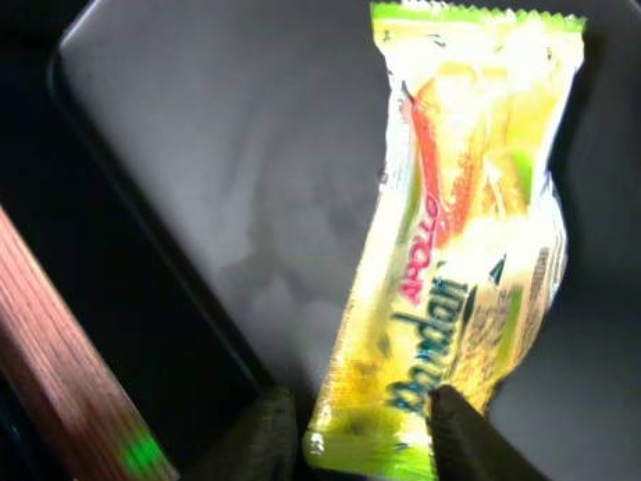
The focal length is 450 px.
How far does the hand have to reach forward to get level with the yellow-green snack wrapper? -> Roughly 2.8 centimetres
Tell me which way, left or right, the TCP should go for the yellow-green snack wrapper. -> Right
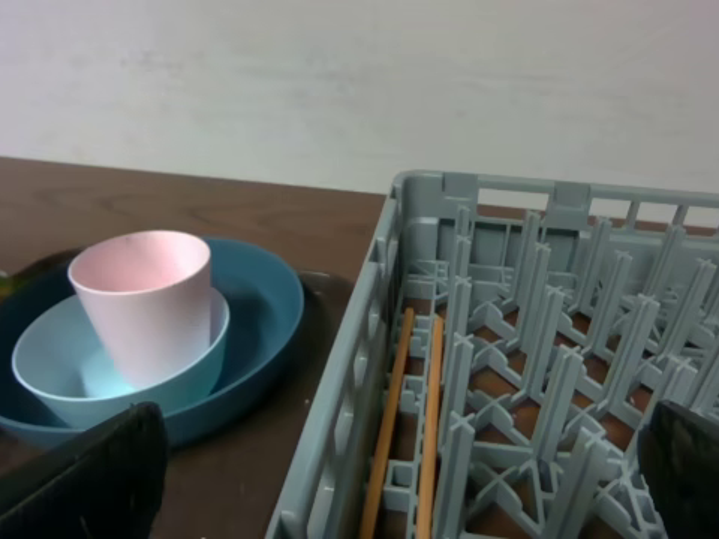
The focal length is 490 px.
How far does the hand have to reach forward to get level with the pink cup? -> Roughly 21.0 centimetres
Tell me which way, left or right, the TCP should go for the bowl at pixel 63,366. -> Left
